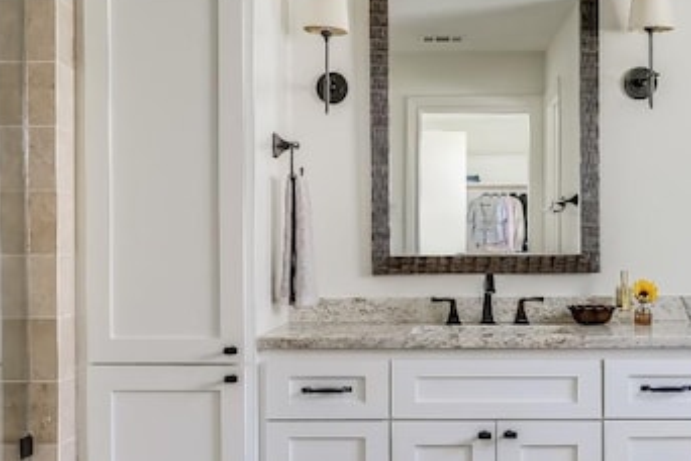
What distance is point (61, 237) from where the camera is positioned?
2312mm

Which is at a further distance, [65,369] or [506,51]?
[506,51]

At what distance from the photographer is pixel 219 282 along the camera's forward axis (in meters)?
2.33

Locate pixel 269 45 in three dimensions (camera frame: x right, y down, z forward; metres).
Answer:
(-0.22, -0.55, 2.59)

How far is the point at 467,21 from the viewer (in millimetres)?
2804

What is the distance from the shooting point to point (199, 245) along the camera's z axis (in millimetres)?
2352

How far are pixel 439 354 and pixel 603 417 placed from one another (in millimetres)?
474

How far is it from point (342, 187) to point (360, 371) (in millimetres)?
770

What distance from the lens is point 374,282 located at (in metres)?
2.84

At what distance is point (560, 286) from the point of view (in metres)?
2.77

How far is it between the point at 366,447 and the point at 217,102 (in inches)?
40.1

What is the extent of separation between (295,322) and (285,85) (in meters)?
0.77

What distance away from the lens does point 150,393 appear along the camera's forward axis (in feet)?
7.67

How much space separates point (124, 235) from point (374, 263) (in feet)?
2.73

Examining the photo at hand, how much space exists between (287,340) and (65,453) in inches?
25.5

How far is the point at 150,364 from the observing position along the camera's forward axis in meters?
2.34

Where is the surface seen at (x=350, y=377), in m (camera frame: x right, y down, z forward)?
(0.02, 0.40, 2.32)

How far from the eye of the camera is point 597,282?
9.05 feet

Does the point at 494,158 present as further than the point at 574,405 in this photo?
Yes

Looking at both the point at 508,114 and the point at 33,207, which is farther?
the point at 508,114

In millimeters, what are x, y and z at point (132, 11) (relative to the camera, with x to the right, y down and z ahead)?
(-567, -587, 2384)
